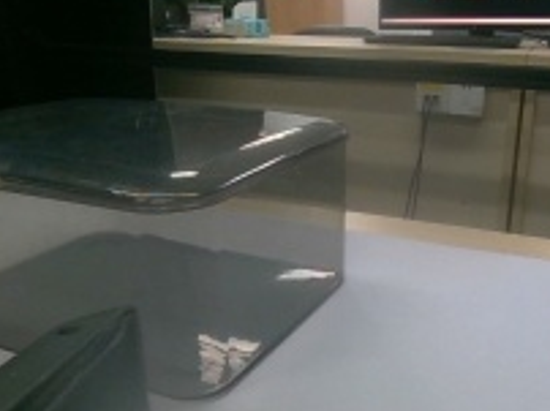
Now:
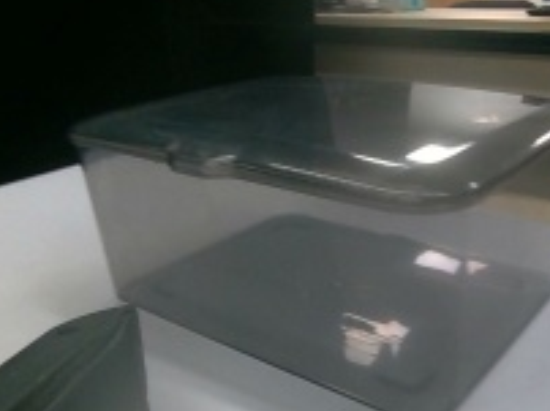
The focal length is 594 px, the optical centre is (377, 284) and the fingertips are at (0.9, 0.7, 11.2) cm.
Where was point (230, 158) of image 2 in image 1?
[0, 172]
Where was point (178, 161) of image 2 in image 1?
out of view
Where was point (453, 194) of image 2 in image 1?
[197, 196]
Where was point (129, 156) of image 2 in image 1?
out of view
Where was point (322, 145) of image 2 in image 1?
[89, 158]
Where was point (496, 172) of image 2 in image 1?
[243, 176]
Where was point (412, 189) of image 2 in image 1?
[160, 191]
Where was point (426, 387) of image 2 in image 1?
[201, 371]
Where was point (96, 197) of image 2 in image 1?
out of view
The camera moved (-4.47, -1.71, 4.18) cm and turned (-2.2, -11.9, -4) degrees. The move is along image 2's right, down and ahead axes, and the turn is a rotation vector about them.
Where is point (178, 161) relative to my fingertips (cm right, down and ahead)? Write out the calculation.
Match in image 1: out of view, so can't triangulate
Depth: about 25.6 cm
Right of the camera = (x - centre x) * depth / focal length = (178 - 377) * 25.6 / 594 = -8.6 cm
Down from the camera = (y - centre y) * depth / focal length = (161 - 284) * 25.6 / 594 = -5.3 cm
From the fingertips = (right, down, depth) - fingertips = (-8.6, -5.3, 25.6) - (0.9, 0.7, 11.2) = (-9.5, -6.0, 14.4) cm
If I closed now, would that point be between the fingertips? no
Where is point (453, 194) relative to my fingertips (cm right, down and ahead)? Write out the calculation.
Match in image 1: (197, 196)
Lens distortion: small
With the camera's turn undone = (197, 196) rotated by (2.2, 11.9, 4) degrees = (332, 169)
Parallax in x = 332 - 453 = -121 px
Pixels from centre = 332 - 377 = -45 px
Depth = (focal length * move right - pixels from centre * move ahead) / parallax = (594 * (-4.47) - (-45) * 4.18) / (-121) = (-2655.18 - (-188.1)) / (-121) = -2467.08 / (-121) = 20.4 cm
Right of the camera = (x - centre x) * depth / focal length = (453 - 377) * 20.4 / 594 = 2.6 cm
Down from the camera = (y - centre y) * depth / focal length = (194 - 284) * 20.4 / 594 = -3.1 cm
From the fingertips = (right, down, depth) - fingertips = (2.6, -3.1, 20.4) - (0.9, 0.7, 11.2) = (1.7, -3.8, 9.2) cm
If I closed now, would that point be between the fingertips? no
